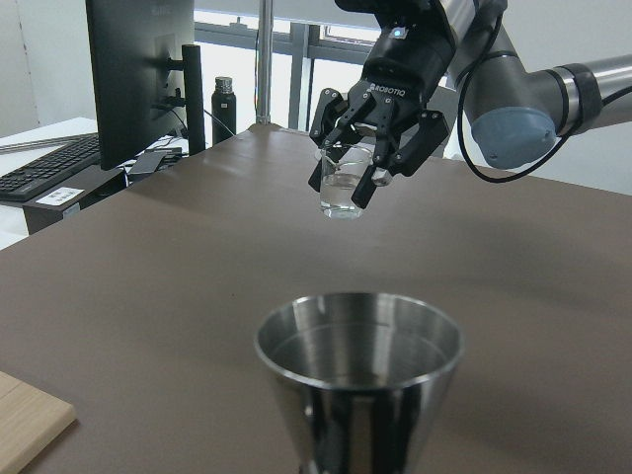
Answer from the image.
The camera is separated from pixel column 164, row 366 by 494 mm.
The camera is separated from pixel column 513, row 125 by 489 mm.
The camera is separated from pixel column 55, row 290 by 590 mm.
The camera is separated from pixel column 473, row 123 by 529 mm.
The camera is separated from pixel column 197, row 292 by 616 mm.
